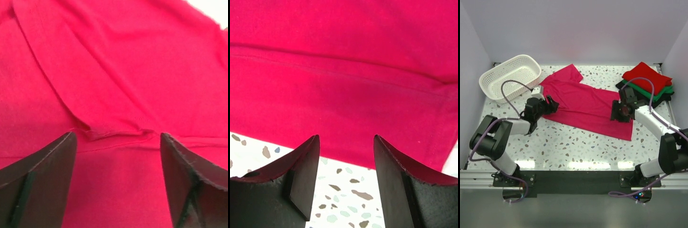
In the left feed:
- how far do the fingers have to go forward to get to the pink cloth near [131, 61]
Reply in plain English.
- The approach-axis offset between the TCP and the pink cloth near [131, 61] is 119 mm.
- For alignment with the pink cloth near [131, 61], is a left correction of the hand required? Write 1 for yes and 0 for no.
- 0
